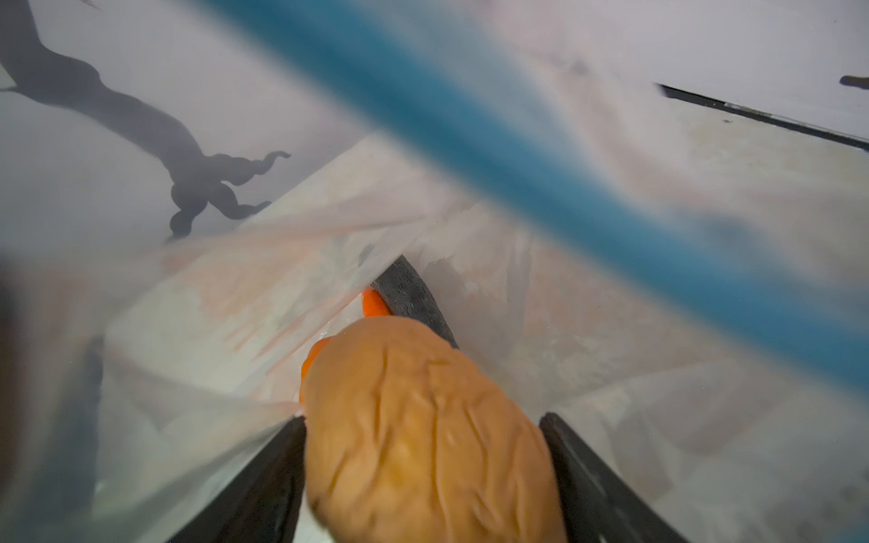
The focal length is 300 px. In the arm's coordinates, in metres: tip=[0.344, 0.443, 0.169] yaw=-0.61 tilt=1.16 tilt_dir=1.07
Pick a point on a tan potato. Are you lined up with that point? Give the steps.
Tan potato: pixel (430, 464)
Where the gripper would land if lowered straight down: (418, 431)
Gap right in the image: about 0.009 m
Gap up in the image: about -0.012 m
Image right, in the arm's axes = (cos(yaw), sin(yaw)) = (cos(-0.61), sin(-0.61)) = (0.820, -0.573)
Image up, in the arm's axes = (-sin(yaw), cos(yaw)) = (0.573, 0.820)
Move = gap right * image right + gap up * image up = 0.009 * (0.820, -0.573) + (-0.012) * (0.573, 0.820) = (0.001, -0.015) m
Goal = tip + move = (0.344, 0.443) + (0.001, -0.015) = (0.345, 0.428) m
Length of the move = sqrt(0.001^2 + (-0.015)^2) = 0.015 m
Lined up (within 0.02 m)? 0.015 < 0.02, so yes
